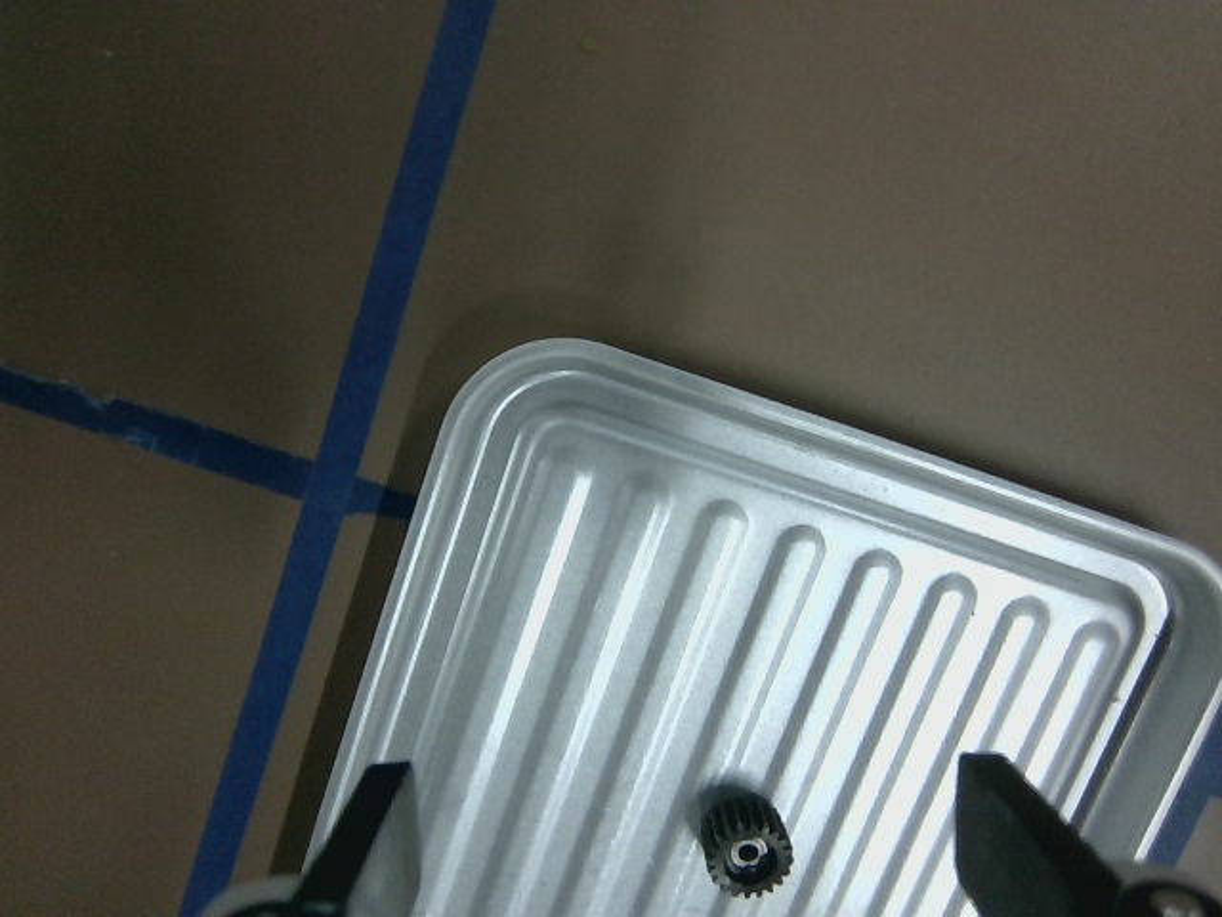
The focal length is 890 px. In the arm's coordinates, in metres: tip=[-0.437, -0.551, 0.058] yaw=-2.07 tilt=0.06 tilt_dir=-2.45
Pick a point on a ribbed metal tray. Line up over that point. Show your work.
Ribbed metal tray: pixel (676, 583)
Where the gripper would land: (649, 663)
Error right in the picture ≈ 0.007 m
Error up in the picture ≈ 0.021 m
Picture right, in the arm's axes = (cos(yaw), sin(yaw)) = (cos(-2.07), sin(-2.07)) = (-0.479, -0.878)
Picture up, in the arm's axes = (-sin(yaw), cos(yaw)) = (0.878, -0.479)
Move = error right × picture right + error up × picture up = 0.007 × (-0.479, -0.878) + 0.021 × (0.878, -0.479) = (0.015, -0.016) m
New position = tip + move = (-0.437, -0.551) + (0.015, -0.016) = (-0.422, -0.567) m
Length of the move = √(0.015² + (-0.016)²) = 0.022 m
Lined up to begin with (within 0.02 m)? 0.022 ≥ 0.02, so no
